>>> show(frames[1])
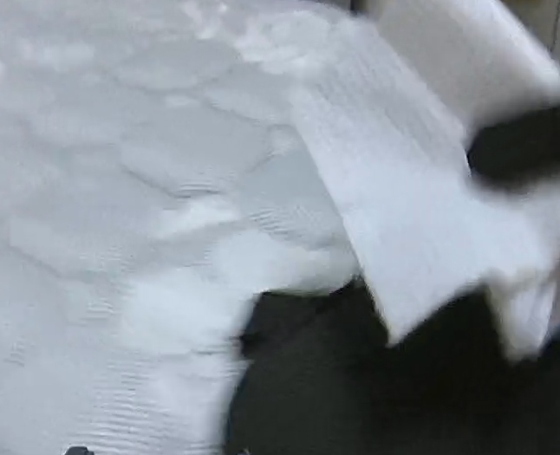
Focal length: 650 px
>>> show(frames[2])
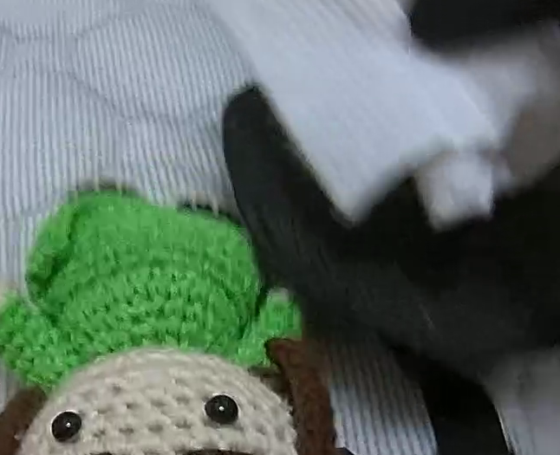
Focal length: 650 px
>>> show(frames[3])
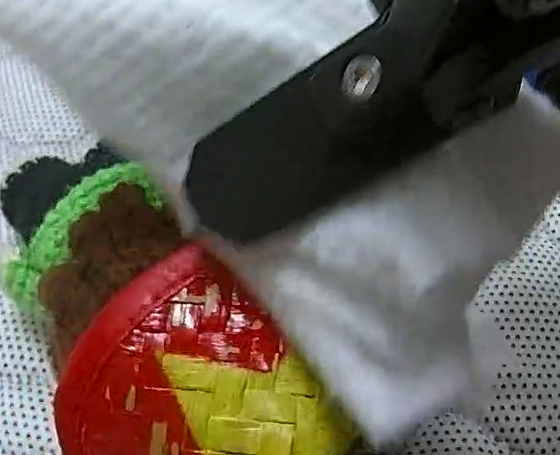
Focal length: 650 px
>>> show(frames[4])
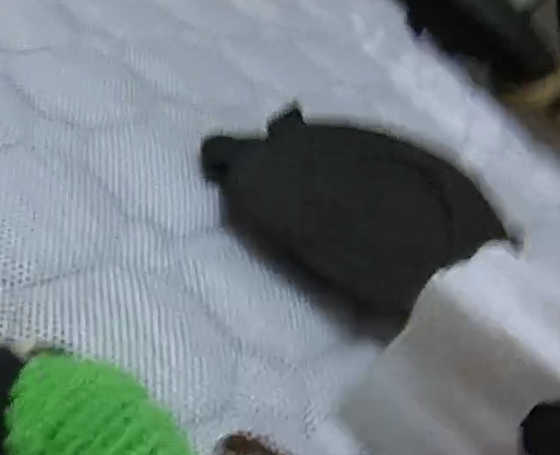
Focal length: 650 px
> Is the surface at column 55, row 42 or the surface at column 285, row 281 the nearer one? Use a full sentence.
Of the surface at column 285, row 281 and the surface at column 55, row 42, the one nearer the lens is the surface at column 285, row 281.
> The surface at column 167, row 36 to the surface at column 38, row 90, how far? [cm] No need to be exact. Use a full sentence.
A string stretched from the surface at column 167, row 36 to the surface at column 38, row 90 would measure 11 cm.
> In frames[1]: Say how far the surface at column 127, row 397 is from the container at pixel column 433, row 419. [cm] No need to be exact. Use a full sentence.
The surface at column 127, row 397 and the container at pixel column 433, row 419 sit about 10 cm from each other.
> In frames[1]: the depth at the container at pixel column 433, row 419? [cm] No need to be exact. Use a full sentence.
The range from the camera to the container at pixel column 433, row 419 is 19 cm.
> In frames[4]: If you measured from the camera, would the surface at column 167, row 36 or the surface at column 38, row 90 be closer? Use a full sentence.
Between the surface at column 167, row 36 and the surface at column 38, row 90, the one that comes first in depth is the surface at column 38, row 90.
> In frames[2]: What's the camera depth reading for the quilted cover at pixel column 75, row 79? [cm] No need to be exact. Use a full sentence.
Along the camera's viewing axis, the quilted cover at pixel column 75, row 79 is 25 cm out.
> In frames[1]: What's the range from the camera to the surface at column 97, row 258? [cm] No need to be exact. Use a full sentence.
The distance from the camera to the surface at column 97, row 258 comes out to 26 cm.
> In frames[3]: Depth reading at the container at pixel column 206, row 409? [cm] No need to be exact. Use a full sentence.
The range from the camera to the container at pixel column 206, row 409 is 10 cm.
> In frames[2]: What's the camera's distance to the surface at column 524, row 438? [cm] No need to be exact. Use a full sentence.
The surface at column 524, row 438 sits 17 cm from the camera.
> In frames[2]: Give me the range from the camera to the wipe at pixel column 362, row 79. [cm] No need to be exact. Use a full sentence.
Judging by eye, the wipe at pixel column 362, row 79 is 15 cm from the camera.
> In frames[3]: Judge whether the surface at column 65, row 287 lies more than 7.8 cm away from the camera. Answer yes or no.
Yes
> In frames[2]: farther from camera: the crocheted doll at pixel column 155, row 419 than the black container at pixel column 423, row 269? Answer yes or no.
No
